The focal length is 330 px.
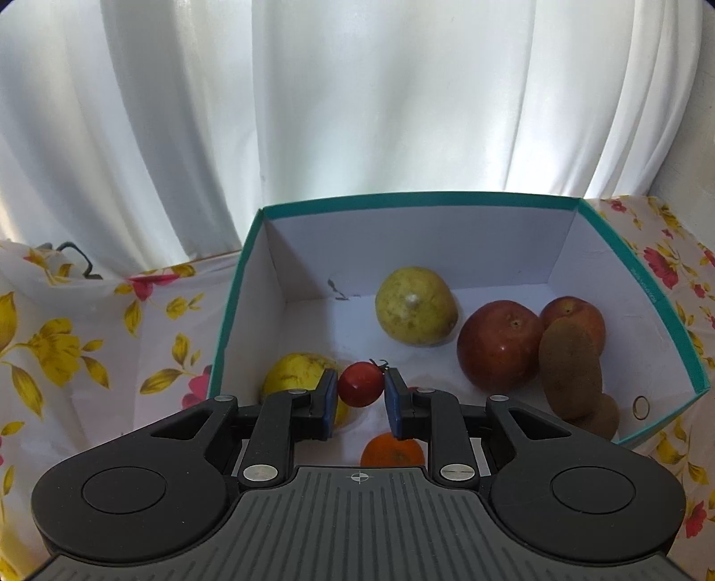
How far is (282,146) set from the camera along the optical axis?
30.0cm

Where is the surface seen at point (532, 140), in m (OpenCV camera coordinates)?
(0.230, -0.206, 0.365)

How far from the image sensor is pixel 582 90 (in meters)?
0.303

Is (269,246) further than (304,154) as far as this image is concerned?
No

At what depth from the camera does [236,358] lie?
17.8 cm

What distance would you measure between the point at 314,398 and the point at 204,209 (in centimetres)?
29.9

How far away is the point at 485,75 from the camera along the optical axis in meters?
0.291

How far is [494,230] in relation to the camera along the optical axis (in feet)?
0.902

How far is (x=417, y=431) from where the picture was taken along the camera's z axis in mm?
96

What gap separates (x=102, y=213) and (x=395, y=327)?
366mm

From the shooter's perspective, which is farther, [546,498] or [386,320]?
[386,320]

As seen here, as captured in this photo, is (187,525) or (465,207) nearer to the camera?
(187,525)

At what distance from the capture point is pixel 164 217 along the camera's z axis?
34.3 cm

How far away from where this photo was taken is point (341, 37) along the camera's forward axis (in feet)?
0.773

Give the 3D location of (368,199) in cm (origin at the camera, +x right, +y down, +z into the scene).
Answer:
(0.7, -7.4, 25.2)

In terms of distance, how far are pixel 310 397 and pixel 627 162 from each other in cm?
65.0

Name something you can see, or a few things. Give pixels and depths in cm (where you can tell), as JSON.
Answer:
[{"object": "orange", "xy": [392, 449], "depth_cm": 18.8}, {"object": "dark cable", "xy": [85, 258]}, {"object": "small red cherry tomato", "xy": [360, 385], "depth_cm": 13.2}, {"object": "teal box", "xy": [420, 200], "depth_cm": 25.3}]

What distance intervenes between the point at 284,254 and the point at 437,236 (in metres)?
0.132
